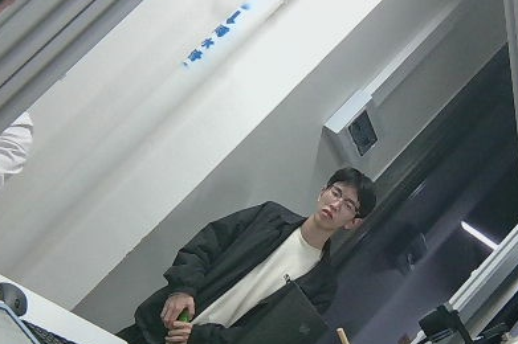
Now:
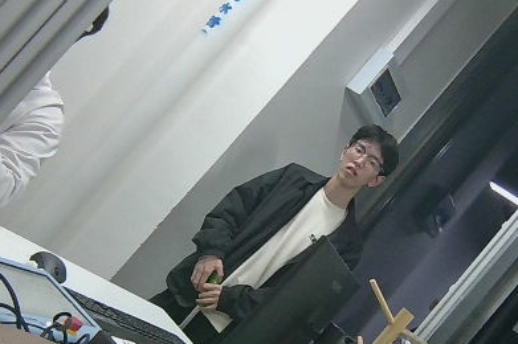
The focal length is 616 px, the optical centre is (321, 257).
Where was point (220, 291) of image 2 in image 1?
[190, 329]
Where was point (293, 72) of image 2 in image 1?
[272, 108]
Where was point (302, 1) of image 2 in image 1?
[284, 40]
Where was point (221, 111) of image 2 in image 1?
[198, 143]
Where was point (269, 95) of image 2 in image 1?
[247, 130]
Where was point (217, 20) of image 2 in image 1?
[199, 54]
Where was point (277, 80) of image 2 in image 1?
[255, 115]
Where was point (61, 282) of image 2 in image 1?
[20, 315]
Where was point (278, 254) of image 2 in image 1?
[252, 293]
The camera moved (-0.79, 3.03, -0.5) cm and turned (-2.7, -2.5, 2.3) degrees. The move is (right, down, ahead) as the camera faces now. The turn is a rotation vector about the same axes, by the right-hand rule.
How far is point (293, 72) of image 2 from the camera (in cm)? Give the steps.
Match in image 1: (272, 108)
Lens distortion: small
With the camera's turn undone = (272, 108) rotated by (2.7, 2.5, -2.3) degrees = (292, 79)
Disparity in y = 79 - 72 = 7 px, too small to triangulate
Estimated depth: about 255.0 cm
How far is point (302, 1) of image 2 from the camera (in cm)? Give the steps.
Match in image 1: (284, 40)
Lens distortion: small
With the camera's turn undone = (284, 40) rotated by (2.7, 2.5, -2.3) degrees = (301, 8)
Disparity in y = 8 - 1 = 7 px, too small to triangulate
Estimated depth: about 263.7 cm
